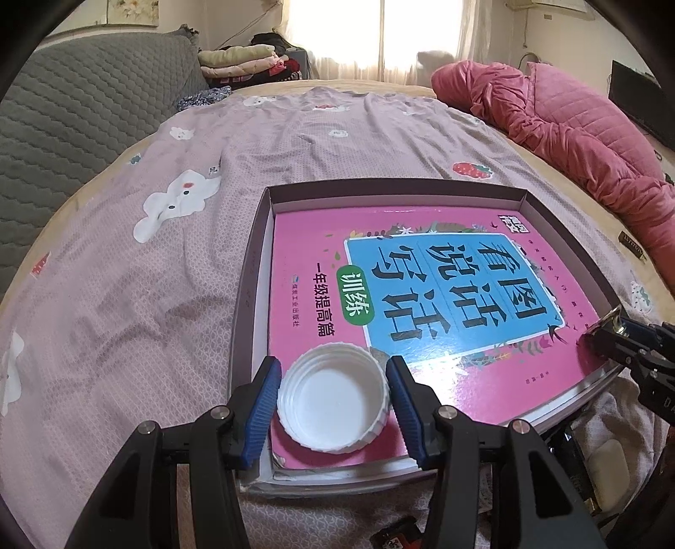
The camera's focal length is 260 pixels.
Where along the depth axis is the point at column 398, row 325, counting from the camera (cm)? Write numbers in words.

Fifteen centimetres.

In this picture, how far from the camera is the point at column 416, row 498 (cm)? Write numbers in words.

Ten centimetres.

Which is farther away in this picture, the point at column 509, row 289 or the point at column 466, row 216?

The point at column 466, row 216.

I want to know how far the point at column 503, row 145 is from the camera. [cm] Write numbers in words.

Thirty-nine centimetres.

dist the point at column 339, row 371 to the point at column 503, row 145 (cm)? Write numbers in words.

Fifty-seven centimetres.

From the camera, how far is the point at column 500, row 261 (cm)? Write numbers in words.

Nineteen centimetres.

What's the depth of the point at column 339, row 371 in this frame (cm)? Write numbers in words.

Twelve centimetres.

